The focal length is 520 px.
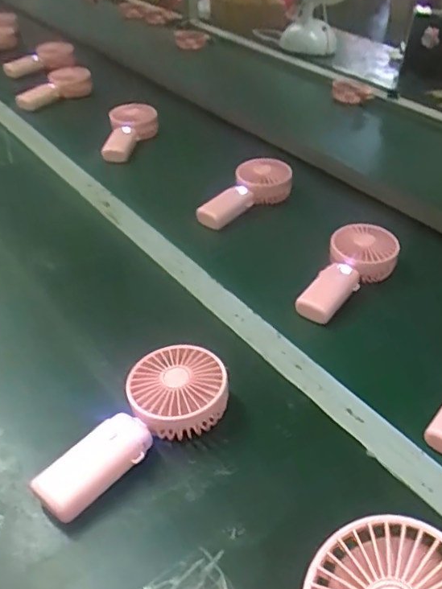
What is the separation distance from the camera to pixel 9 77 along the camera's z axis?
129.8 centimetres

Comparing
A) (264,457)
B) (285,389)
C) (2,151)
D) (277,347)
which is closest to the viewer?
(264,457)

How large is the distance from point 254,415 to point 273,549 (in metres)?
0.12

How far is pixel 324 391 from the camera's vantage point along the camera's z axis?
0.51 metres

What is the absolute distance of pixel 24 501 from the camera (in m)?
0.42

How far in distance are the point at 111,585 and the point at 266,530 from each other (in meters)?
0.12

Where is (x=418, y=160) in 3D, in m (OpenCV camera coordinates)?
(0.476, -0.321, 1.247)

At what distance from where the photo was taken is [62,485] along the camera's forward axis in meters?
0.40

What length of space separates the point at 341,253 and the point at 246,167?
256mm

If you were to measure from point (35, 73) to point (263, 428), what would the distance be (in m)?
1.09

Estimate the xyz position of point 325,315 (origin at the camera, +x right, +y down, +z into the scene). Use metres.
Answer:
(0.120, 0.025, 0.588)

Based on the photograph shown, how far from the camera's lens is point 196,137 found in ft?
3.69

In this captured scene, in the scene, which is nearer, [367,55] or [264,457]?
[264,457]

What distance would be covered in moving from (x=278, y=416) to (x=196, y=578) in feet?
0.52

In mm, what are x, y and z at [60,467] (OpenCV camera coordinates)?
(-125, 136, 413)

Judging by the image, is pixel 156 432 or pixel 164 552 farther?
pixel 156 432

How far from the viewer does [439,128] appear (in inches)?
47.05

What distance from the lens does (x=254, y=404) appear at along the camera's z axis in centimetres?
48.7

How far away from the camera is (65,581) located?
36.7 centimetres

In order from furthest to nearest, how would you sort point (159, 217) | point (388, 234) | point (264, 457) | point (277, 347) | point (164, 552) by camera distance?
point (159, 217)
point (388, 234)
point (277, 347)
point (264, 457)
point (164, 552)

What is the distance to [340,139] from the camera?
1199mm

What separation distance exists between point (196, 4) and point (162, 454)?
1.58m
